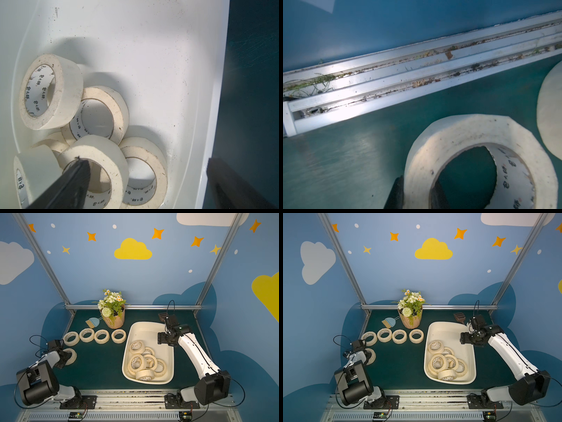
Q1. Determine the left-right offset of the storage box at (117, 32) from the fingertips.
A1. The TCP must translate sideways to align with the storage box at (117, 32), by 2.0 inches left.

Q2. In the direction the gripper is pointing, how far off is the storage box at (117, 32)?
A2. Moving straight along its axis, the tool tip reaches the level of the storage box at (117, 32) after 8.7 inches.

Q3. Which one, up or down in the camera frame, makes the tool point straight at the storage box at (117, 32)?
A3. Aiming the end effector at the storage box at (117, 32) requires, in the camera image, a move up.

